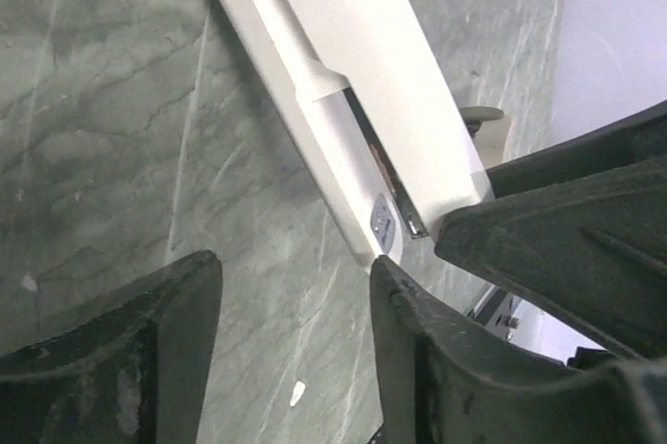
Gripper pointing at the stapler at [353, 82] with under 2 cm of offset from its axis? no
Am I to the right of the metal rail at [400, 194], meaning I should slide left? no
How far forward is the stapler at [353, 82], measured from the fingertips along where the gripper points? 0.02 m
